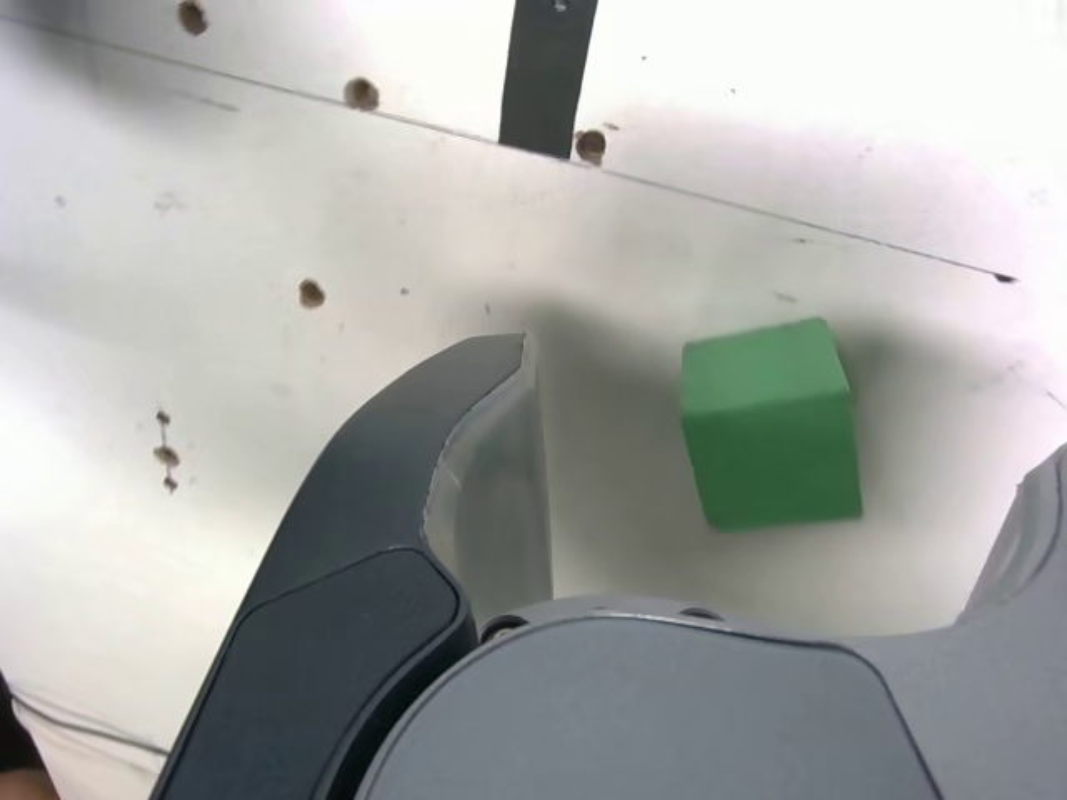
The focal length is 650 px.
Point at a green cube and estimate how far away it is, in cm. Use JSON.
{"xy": [769, 429], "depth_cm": 15.8}
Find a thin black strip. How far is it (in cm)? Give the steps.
Position in the image: (551, 29)
Opposite edges: (507, 68), (583, 79)
Span in pixels = sqrt((583 - 507)^2 + (79 - 68)^2) = 77 px
Actual span: about 2.0 cm
Depth = focal length * actual span / span in pixels = 650 * 2.0 / 77 = 16.9 cm
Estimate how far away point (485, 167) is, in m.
0.181
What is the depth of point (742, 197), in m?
0.170
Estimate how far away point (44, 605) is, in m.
0.372
